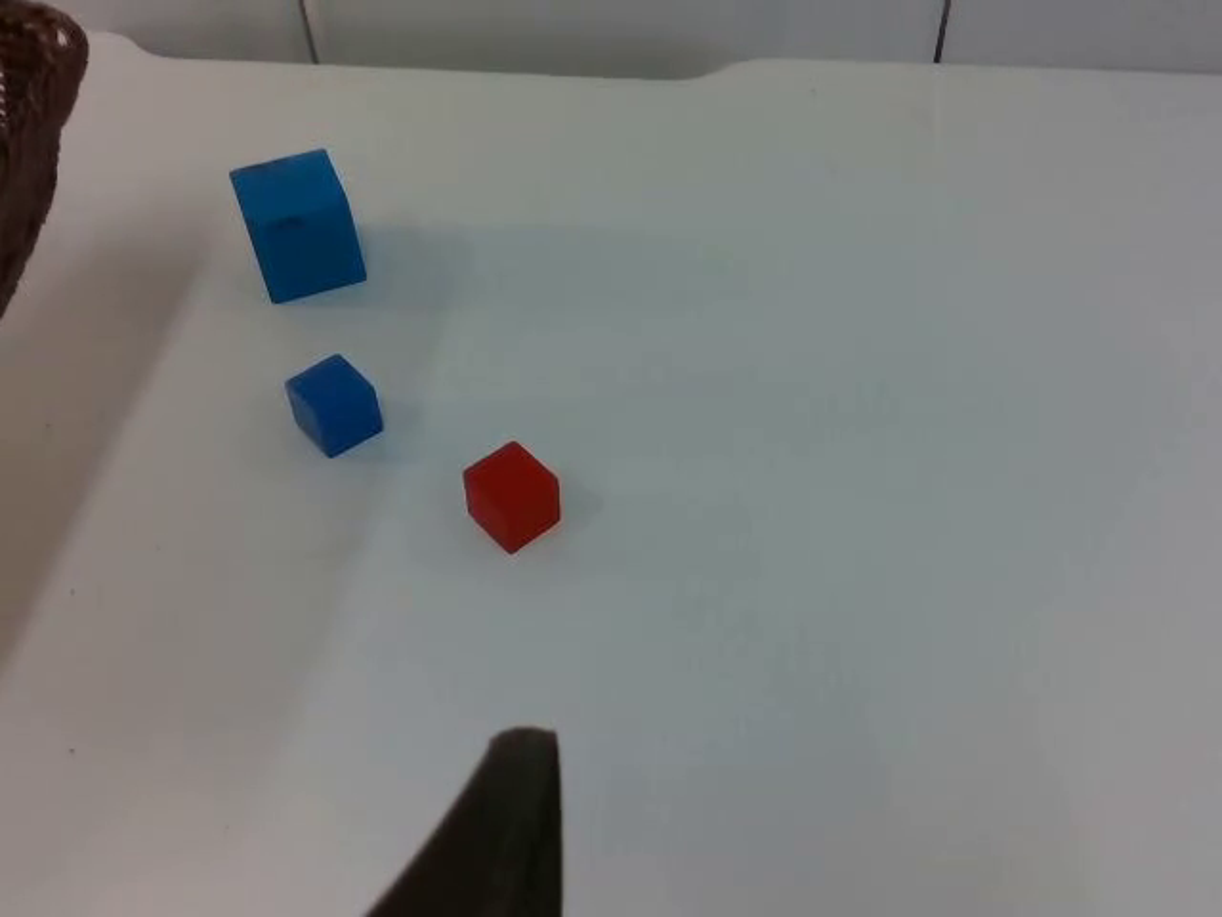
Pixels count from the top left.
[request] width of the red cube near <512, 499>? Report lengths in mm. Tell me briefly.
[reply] roughly 39 mm
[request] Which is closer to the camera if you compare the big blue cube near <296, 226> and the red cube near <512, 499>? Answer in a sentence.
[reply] That's the red cube.
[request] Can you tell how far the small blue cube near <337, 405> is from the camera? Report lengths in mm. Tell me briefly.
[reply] Roughly 511 mm.
